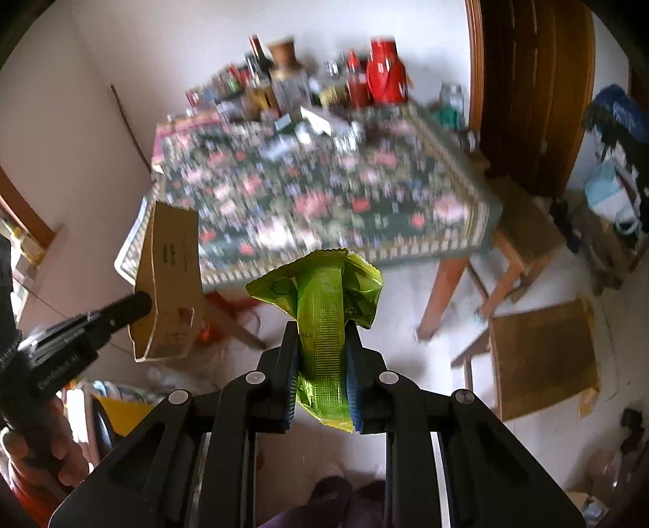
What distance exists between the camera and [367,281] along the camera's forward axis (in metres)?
0.13

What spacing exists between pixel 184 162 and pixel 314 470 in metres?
1.09

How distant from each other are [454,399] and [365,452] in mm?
900

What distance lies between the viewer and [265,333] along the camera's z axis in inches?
41.75

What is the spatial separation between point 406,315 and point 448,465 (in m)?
0.98

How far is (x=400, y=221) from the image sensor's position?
0.32 meters

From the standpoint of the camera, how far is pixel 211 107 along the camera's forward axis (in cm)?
63.8

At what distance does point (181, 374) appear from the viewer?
2.586 ft

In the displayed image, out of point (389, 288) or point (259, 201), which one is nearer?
point (259, 201)

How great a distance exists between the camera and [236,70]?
0.68 m

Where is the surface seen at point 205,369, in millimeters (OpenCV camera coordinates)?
(-509, 459, 996)

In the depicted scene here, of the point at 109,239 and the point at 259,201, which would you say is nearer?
the point at 259,201

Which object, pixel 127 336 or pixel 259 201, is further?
pixel 127 336

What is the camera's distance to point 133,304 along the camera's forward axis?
13.7 cm

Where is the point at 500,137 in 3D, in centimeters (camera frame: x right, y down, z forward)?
(130.3, -93.4, 123.6)

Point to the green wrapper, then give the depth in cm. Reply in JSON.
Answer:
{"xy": [325, 300], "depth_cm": 11.0}

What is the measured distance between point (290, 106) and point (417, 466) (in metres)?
0.75

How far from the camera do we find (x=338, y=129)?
1.528 feet
